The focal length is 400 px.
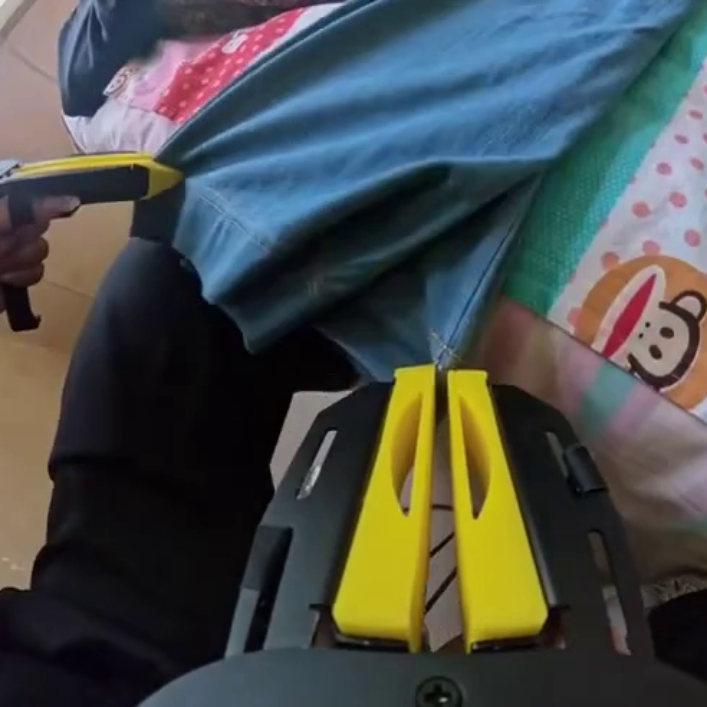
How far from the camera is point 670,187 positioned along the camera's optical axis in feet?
0.47

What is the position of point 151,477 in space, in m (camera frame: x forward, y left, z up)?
(0.257, 0.143, -0.081)

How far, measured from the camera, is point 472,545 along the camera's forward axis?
0.07m

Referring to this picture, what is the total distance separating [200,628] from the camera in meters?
0.23

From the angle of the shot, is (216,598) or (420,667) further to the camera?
(216,598)

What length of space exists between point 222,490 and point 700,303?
1.016 ft

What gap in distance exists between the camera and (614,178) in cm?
15.7

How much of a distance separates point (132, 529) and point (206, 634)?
0.281ft

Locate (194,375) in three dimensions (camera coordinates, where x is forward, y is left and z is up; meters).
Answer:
(0.293, 0.119, -0.015)

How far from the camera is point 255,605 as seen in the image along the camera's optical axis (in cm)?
6.2

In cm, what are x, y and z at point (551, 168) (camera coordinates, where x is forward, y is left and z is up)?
(17.3, -9.4, 9.5)

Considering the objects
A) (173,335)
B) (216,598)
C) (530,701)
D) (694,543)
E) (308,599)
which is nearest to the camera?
(530,701)

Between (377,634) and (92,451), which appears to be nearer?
(377,634)

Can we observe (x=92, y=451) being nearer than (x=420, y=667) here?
No

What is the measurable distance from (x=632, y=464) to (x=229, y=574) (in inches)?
10.43

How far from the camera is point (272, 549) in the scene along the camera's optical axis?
0.236 ft

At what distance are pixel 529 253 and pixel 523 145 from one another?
5.3 cm

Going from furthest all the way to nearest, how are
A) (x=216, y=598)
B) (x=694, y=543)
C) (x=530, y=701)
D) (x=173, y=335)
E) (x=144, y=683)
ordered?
(x=173, y=335), (x=216, y=598), (x=144, y=683), (x=694, y=543), (x=530, y=701)

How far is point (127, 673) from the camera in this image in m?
0.18

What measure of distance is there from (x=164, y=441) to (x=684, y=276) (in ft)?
1.05

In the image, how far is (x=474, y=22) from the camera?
0.19m

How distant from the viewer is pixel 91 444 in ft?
0.88

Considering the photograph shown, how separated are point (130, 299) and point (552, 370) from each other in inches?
12.51
